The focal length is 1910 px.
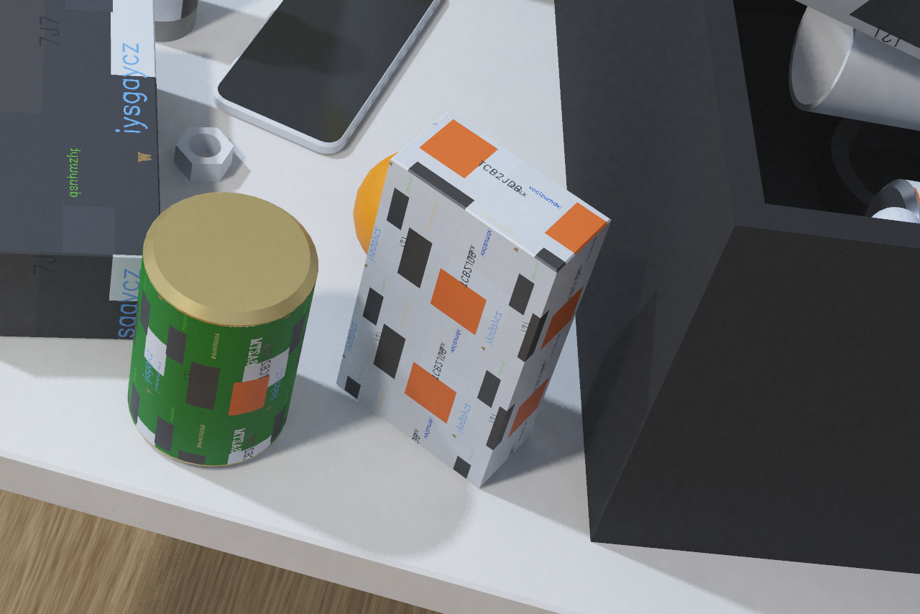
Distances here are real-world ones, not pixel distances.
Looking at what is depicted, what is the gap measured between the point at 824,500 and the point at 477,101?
0.319 m

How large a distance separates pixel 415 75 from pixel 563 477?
0.269 meters

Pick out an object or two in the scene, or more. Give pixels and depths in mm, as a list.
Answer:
- can [219,326]: 782 mm
- nut [207,144]: 982 mm

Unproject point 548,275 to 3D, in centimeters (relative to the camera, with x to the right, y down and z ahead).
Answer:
(3.6, -1.3, 77.1)

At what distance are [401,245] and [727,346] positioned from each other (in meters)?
0.148

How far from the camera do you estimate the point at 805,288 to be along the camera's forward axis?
0.741 meters

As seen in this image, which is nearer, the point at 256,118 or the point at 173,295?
the point at 173,295

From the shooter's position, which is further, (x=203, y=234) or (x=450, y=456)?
(x=450, y=456)

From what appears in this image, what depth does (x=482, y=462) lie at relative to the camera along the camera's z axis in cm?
87.1

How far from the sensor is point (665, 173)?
82.1 centimetres

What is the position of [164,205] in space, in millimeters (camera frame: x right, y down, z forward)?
(-148, -51, 958)

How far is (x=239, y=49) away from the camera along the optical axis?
1040 mm

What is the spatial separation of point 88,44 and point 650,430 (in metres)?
0.341

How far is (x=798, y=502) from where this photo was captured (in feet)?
2.808

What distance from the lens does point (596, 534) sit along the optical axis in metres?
0.874

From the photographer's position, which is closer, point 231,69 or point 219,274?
point 219,274

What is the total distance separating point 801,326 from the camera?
2.491ft

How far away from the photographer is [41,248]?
0.846m
